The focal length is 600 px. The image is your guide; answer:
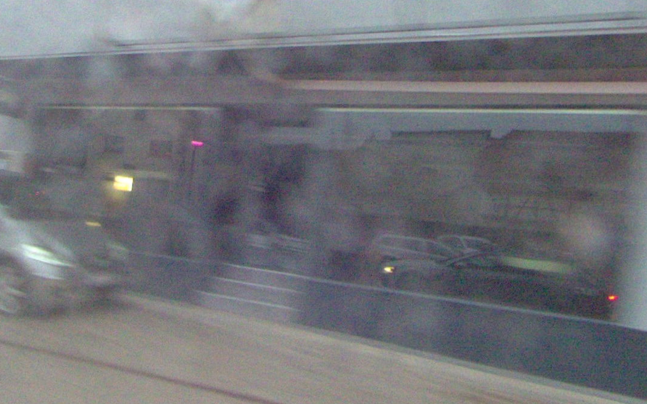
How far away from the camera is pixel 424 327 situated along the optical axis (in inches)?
277

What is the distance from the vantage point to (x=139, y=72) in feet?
27.9

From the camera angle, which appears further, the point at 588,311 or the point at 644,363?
the point at 588,311

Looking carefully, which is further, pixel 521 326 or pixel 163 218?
pixel 163 218

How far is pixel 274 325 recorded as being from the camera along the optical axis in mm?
7369

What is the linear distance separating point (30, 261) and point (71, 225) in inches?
30.5

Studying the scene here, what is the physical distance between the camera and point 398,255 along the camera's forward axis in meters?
7.56

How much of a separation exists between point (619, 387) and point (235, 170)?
29.7ft

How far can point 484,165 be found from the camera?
11.8 meters

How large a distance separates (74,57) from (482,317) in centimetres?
614

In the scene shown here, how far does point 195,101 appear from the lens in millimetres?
8315

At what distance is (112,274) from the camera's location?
6862 millimetres

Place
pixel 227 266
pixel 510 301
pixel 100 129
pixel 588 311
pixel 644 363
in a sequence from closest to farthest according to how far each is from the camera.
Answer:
1. pixel 644 363
2. pixel 510 301
3. pixel 588 311
4. pixel 227 266
5. pixel 100 129

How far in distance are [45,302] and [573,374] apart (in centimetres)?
554

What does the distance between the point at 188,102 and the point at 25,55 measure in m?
2.45

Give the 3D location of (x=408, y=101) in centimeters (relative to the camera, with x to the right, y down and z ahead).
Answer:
(97, -114, 733)

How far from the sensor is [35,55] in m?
9.28

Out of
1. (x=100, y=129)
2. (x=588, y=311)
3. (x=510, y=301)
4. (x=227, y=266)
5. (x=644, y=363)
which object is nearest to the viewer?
(x=644, y=363)

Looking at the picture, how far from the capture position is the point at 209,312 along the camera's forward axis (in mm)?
7657

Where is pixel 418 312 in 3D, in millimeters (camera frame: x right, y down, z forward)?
(1071, 1231, 7089)

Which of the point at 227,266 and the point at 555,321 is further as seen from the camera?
the point at 227,266

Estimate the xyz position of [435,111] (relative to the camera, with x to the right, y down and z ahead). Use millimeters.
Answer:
(1267, -1005, 7247)

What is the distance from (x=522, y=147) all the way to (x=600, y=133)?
1.21m
